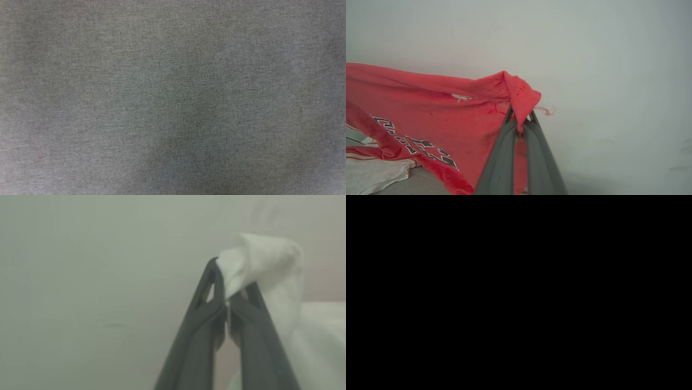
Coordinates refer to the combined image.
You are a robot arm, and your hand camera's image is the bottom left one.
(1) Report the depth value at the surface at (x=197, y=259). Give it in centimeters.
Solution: About 21.6 centimeters
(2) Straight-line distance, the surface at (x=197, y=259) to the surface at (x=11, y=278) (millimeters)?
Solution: About 146 millimeters
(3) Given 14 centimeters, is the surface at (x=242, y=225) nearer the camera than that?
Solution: No
